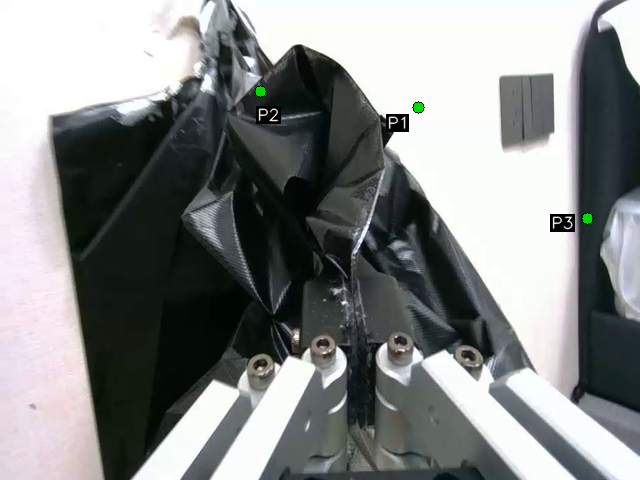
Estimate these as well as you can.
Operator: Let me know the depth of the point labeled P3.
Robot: about 68.2 cm
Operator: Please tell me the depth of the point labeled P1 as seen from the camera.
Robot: about 44.1 cm
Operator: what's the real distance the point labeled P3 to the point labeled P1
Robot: about 50.6 cm
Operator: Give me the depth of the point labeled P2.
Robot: about 16.4 cm
